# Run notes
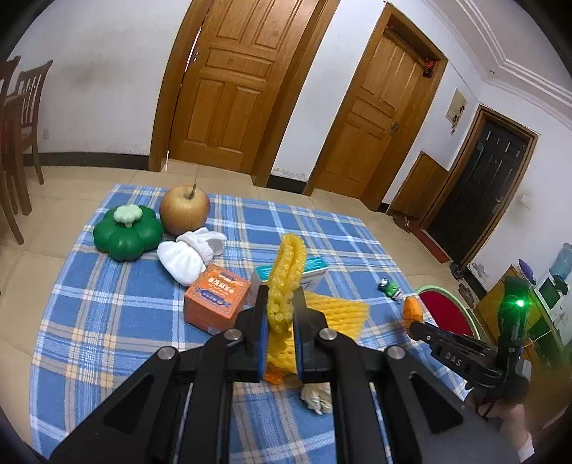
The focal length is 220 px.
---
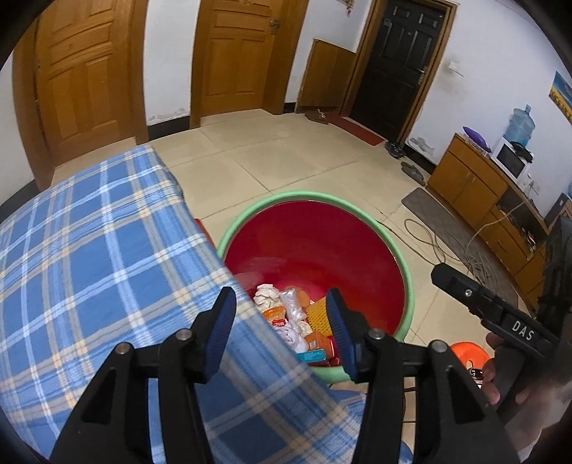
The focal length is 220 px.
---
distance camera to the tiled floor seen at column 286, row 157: 143cm
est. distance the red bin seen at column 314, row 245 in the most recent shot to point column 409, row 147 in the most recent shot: 230cm
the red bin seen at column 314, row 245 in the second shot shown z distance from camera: 37cm
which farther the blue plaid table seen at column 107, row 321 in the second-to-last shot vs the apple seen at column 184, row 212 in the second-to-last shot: the apple
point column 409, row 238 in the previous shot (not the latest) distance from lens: 212cm
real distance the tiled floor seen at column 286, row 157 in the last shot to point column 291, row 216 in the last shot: 122cm
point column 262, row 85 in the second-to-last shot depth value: 144cm
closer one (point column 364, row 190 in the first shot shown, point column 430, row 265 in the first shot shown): point column 430, row 265 in the first shot shown
